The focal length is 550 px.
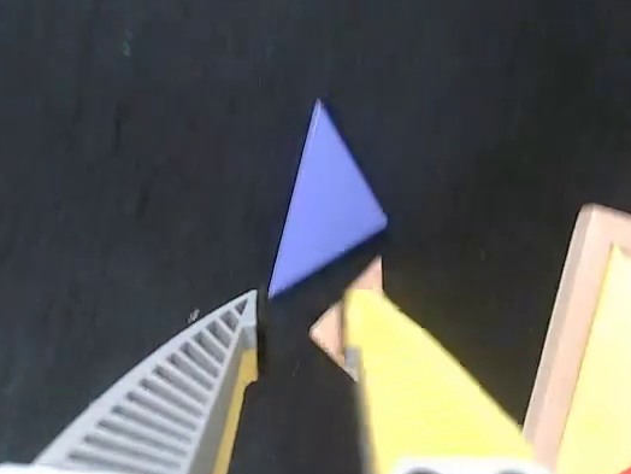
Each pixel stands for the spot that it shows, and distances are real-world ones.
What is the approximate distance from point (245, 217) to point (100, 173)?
0.167 feet

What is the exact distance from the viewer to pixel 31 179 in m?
0.18

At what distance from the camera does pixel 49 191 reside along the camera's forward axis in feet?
0.59

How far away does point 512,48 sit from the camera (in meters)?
0.20

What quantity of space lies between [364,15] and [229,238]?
3.57 inches

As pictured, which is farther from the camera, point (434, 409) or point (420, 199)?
point (420, 199)

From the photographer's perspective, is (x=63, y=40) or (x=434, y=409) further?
(x=63, y=40)

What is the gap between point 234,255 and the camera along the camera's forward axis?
18.7 centimetres

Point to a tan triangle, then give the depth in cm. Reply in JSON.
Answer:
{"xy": [332, 326], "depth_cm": 19.0}

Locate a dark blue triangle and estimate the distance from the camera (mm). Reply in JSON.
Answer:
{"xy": [329, 200], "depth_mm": 188}

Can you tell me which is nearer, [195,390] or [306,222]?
[195,390]

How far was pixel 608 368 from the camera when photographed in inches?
7.81

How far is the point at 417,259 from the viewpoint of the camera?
0.636 ft

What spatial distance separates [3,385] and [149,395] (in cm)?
11.8

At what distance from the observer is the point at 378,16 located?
0.19 metres

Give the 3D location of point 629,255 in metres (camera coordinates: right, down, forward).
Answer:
(0.110, 0.006, 0.199)

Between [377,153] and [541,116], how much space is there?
0.06 metres

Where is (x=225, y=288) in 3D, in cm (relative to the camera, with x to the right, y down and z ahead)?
(-3.1, 1.8, 18.7)

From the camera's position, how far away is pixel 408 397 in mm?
96
